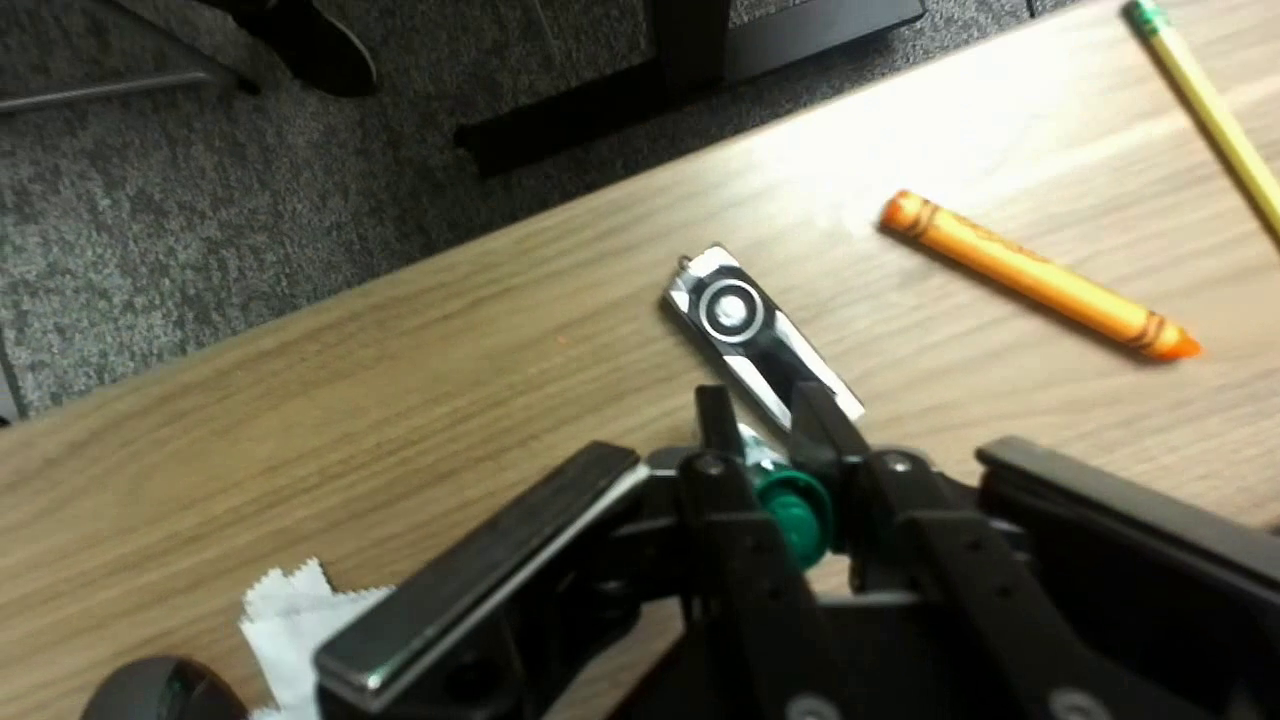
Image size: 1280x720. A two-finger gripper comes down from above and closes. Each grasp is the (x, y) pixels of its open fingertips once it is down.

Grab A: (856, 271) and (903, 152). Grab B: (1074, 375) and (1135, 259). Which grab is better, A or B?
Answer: B

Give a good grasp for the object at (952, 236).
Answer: [[1005, 323], [1054, 237]]

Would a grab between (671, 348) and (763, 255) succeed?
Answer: Yes

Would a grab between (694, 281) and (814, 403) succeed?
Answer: No

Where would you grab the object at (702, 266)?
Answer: [[689, 368], [789, 280]]

